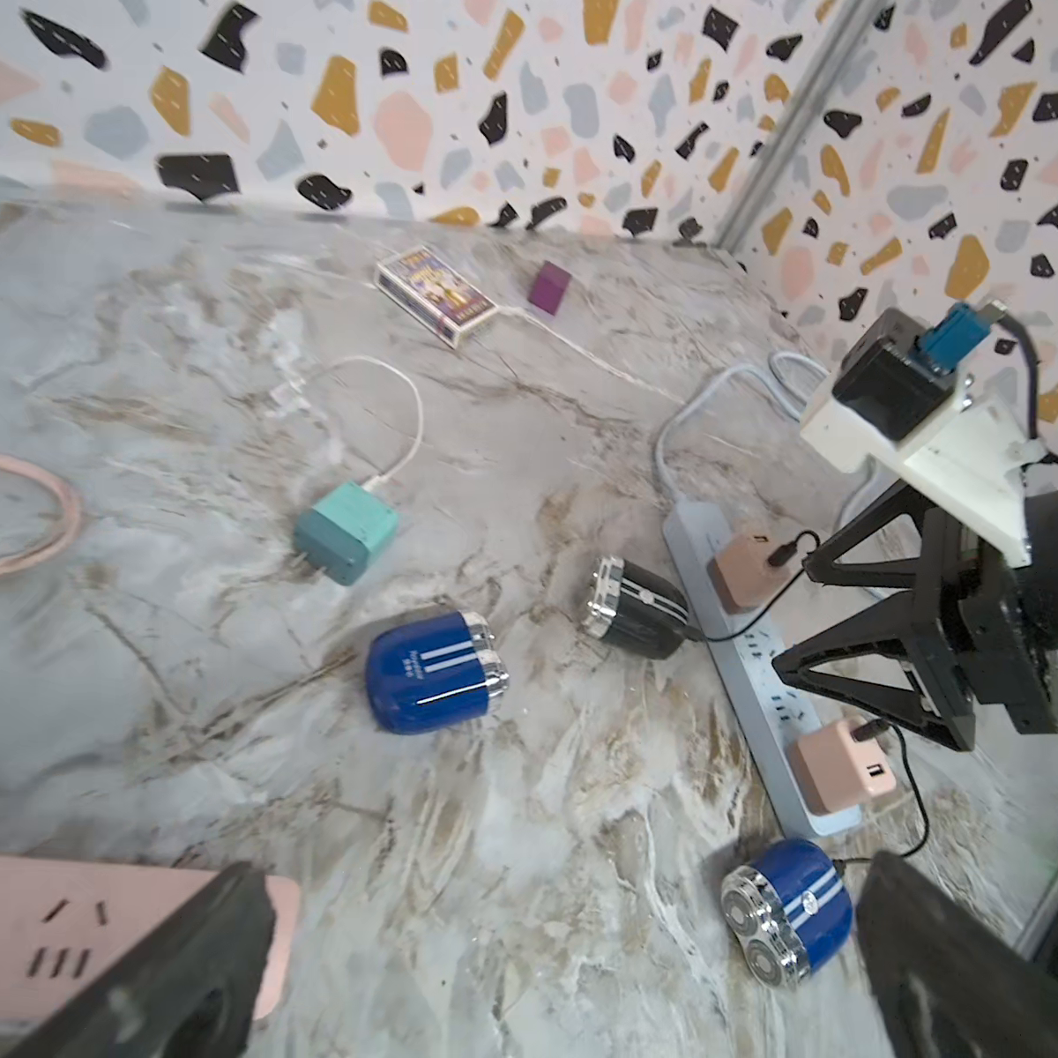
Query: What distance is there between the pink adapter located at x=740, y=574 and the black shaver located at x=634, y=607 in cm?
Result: It comes to 7.9 centimeters.
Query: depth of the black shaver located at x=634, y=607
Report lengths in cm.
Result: It's roughly 37.3 centimeters from the lens.
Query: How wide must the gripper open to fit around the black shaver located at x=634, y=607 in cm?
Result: Approximately 5.1 centimeters.
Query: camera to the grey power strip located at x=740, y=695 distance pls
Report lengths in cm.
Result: It's roughly 39.5 centimeters from the lens.
